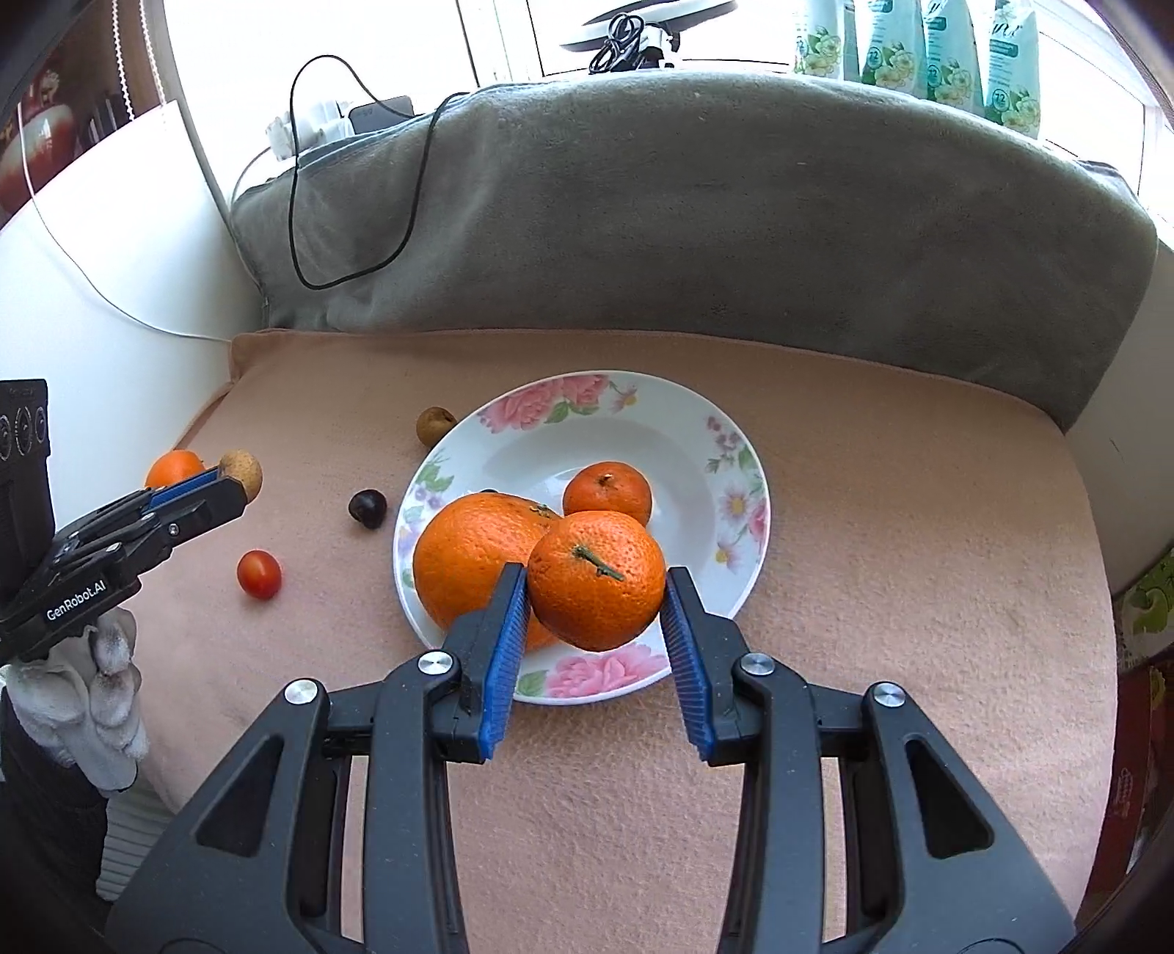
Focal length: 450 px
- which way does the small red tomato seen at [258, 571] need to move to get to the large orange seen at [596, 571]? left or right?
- right
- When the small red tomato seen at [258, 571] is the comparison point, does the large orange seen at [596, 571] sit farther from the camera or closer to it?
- closer
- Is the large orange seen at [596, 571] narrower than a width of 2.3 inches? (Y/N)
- Y
